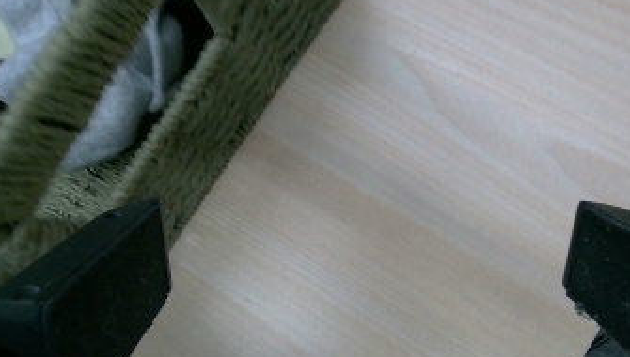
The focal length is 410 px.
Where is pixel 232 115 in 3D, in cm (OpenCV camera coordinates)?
(-3.7, -2.8, 18.5)

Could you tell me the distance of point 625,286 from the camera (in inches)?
2.91

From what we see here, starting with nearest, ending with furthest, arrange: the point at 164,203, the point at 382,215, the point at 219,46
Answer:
the point at 219,46
the point at 164,203
the point at 382,215

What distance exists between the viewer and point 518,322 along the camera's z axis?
182 mm

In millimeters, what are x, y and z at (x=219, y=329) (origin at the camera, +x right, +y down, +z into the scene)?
(-48, 76, 205)

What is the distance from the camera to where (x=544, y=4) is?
0.20 meters

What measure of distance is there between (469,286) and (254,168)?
0.12 metres

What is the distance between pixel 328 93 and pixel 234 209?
0.252 feet

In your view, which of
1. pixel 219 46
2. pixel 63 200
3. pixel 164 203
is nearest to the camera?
pixel 219 46

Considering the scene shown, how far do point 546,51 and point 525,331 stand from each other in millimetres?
134

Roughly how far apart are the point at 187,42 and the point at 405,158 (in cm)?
11.1

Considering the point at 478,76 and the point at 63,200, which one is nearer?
the point at 478,76

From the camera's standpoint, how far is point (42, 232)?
0.12 metres

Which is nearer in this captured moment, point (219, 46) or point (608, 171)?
point (219, 46)

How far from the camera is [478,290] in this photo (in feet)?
0.61

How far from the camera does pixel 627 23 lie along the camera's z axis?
19.1 centimetres

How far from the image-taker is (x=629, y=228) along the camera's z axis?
2.89 inches

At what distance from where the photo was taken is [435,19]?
206 mm

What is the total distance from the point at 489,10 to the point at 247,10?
12.6 centimetres

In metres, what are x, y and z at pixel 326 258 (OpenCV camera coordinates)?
(0.006, 0.039, 0.201)

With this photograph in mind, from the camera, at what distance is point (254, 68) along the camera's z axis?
178 millimetres

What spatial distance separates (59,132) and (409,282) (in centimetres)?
15.3

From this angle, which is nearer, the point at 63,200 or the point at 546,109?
the point at 546,109
